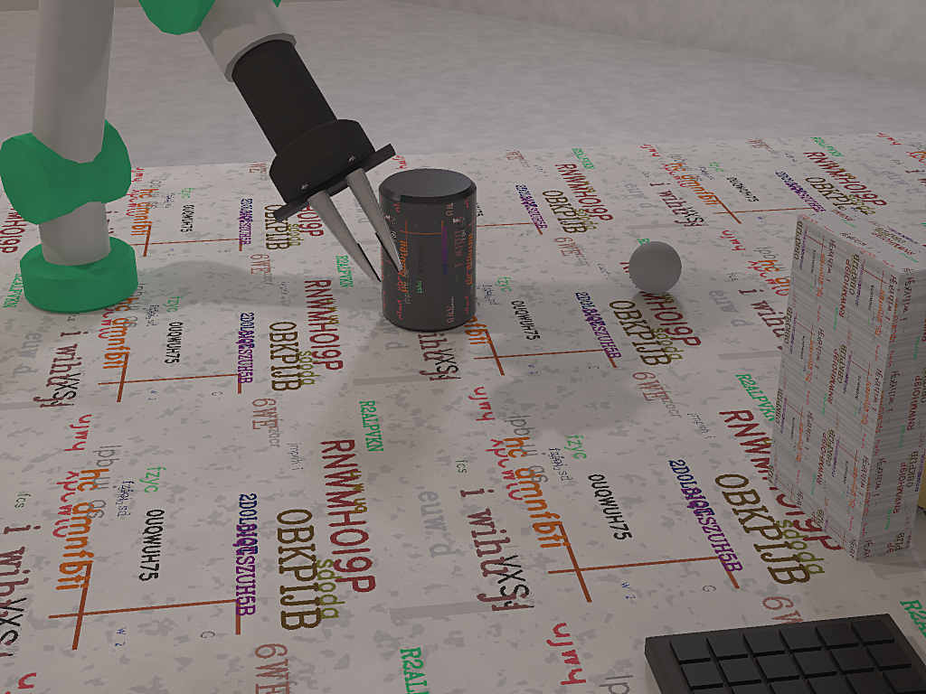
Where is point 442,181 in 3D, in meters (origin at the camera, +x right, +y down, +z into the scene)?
(-0.015, -0.126, 1.009)

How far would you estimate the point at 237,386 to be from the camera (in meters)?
0.946

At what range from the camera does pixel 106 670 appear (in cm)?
67.0

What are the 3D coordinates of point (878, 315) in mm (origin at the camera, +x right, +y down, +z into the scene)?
(218, -16, 698)

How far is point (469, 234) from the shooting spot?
1005 mm

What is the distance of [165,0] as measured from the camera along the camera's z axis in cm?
86.3

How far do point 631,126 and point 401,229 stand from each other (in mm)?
2792

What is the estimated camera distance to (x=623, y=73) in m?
4.206

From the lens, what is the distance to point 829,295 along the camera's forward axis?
2.417 feet

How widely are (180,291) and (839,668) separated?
64.5 centimetres

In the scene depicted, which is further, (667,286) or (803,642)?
(667,286)

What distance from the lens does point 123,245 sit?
43.11 inches

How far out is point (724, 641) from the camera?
26.10 inches

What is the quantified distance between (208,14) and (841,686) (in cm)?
55.4

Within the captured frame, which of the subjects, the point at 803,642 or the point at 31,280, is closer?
the point at 803,642

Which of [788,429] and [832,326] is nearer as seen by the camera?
[832,326]

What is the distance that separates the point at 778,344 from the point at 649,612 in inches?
13.96
